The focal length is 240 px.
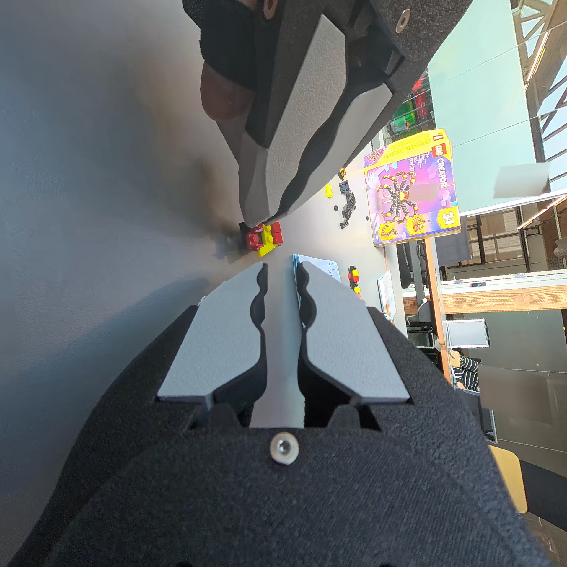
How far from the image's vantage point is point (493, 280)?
310.4 centimetres

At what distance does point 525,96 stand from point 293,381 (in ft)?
15.405

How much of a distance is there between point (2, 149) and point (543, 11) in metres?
5.285

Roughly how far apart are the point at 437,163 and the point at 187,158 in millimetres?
440

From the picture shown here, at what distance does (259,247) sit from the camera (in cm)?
15.7

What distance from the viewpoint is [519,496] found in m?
1.451

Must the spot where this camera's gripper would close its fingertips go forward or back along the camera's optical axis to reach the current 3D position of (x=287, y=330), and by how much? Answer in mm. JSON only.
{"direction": "forward", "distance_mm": 57}

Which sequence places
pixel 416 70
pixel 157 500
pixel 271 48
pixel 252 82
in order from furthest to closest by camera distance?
pixel 416 70 → pixel 252 82 → pixel 271 48 → pixel 157 500

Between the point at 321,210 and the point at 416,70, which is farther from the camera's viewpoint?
the point at 321,210

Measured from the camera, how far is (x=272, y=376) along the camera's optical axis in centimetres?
17.8

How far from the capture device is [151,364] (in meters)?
0.071

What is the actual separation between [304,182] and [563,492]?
7.368ft

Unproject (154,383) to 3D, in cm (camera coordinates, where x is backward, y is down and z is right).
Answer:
(-6.5, 2.7, -3.5)

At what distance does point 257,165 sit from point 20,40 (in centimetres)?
9.3

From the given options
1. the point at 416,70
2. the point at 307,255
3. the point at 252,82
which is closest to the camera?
the point at 252,82

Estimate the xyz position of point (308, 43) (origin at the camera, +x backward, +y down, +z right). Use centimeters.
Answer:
(-7.4, -7.5, 0.8)

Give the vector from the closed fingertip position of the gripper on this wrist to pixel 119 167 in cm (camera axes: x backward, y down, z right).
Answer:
(3.5, -4.3, -7.4)

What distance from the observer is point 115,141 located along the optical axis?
108 mm

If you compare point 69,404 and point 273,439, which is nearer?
point 273,439

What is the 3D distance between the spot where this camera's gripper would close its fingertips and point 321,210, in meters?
0.169

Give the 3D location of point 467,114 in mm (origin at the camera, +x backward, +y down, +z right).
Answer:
(-3265, -2316, 2527)

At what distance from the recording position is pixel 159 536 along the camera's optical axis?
1.52 inches

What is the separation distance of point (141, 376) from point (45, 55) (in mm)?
127

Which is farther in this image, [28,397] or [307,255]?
[307,255]

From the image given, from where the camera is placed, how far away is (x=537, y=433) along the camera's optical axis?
2.909m

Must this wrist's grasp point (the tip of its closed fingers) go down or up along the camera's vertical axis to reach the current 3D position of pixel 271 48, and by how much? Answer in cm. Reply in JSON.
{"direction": "up", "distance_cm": 6.0}

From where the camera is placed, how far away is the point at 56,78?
0.093 meters
